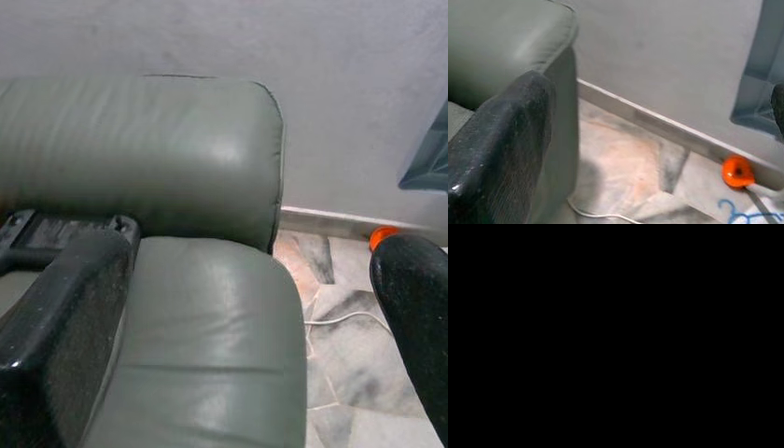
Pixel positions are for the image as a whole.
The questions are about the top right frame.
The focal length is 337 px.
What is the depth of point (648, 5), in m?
0.89
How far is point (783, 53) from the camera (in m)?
0.64
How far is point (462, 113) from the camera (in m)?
0.57
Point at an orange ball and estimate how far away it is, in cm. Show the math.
Pixel: (737, 171)
Endpoints: (723, 178), (750, 166)
Size in pixels = sqrt((750 - 723)^2 + (178 - 166)^2) = 30 px
True size: about 8.6 cm
Depth = focal length * true size / size in pixels = 337 * 8.6 / 30 = 96.6 cm
